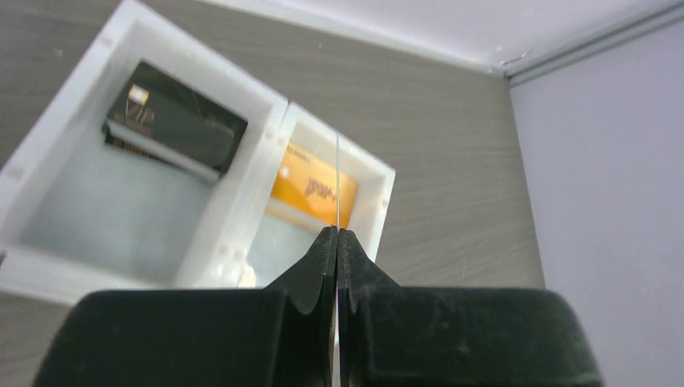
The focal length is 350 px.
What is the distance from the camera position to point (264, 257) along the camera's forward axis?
31.5 cm

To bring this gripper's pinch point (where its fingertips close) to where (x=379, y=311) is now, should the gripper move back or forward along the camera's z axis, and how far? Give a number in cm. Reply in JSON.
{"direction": "back", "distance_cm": 11.6}

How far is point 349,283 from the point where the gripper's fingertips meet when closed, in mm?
62

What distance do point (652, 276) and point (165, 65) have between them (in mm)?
720

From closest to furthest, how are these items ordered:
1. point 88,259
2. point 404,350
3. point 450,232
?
point 404,350 < point 88,259 < point 450,232

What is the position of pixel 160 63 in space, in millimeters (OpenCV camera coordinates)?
(-131, -95, 249)

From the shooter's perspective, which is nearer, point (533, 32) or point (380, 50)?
point (380, 50)

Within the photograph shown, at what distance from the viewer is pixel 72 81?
19.1 centimetres

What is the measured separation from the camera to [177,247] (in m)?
0.28

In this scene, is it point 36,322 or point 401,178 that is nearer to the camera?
point 36,322

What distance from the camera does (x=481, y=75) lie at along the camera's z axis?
1.989 feet

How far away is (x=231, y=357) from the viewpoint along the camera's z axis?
3.0 centimetres

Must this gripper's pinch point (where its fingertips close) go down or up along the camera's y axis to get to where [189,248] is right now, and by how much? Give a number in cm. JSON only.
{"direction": "down", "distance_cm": 2.6}

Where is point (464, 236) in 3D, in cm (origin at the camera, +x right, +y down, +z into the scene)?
(17.8, 6.2, 50.7)

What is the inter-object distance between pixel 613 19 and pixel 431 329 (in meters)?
0.71

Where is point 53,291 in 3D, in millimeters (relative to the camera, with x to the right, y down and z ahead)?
(-171, 58, 205)

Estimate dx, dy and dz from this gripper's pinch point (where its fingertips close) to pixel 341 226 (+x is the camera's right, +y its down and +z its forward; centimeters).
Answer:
(0.3, 1.2, 18.0)

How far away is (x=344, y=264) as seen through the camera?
0.340 ft

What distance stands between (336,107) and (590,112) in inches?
19.10

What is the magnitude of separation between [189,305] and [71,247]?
0.27 metres

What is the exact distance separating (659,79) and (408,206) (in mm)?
452

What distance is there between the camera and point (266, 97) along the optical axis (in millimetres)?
261

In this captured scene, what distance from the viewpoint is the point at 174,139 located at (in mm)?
257

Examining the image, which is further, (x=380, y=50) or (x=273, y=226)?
(x=380, y=50)

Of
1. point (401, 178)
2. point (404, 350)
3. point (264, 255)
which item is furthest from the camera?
point (401, 178)

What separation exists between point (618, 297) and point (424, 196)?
0.41 m

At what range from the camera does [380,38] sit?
46.4cm
